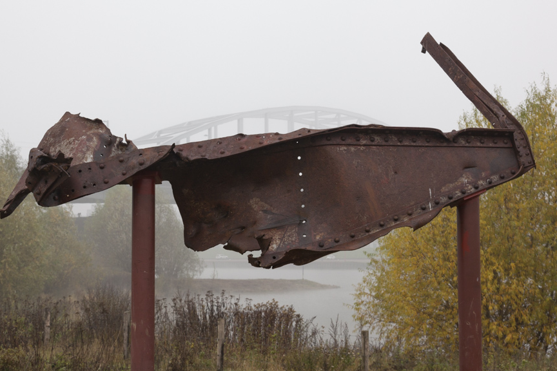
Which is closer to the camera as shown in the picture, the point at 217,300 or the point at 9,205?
the point at 9,205

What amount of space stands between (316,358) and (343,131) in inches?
271

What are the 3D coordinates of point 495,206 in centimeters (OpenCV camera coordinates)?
(594, 58, 1302)

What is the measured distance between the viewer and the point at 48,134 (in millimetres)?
3921

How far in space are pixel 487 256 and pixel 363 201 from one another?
32.3 feet

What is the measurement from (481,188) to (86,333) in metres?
11.8

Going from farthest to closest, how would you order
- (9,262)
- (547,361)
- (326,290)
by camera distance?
1. (326,290)
2. (9,262)
3. (547,361)

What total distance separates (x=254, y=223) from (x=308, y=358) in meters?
5.93

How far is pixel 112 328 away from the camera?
42.7ft

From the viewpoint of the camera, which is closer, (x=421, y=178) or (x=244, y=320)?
(x=421, y=178)

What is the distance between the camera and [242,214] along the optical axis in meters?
3.98

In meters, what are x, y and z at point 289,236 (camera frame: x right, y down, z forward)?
(0.09, 0.41, 3.76)

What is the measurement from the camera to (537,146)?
13.1 m

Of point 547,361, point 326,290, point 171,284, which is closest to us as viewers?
point 547,361

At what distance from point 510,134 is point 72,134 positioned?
3.63 metres

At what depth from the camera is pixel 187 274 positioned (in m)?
36.3

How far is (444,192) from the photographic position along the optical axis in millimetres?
3857

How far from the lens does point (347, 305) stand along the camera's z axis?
52.6 ft

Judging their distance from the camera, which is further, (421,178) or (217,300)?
(217,300)

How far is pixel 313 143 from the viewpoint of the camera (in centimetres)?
382

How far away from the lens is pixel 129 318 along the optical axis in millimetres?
12426

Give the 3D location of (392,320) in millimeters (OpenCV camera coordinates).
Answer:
(3439, 4062, 14218)

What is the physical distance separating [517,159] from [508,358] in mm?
8078
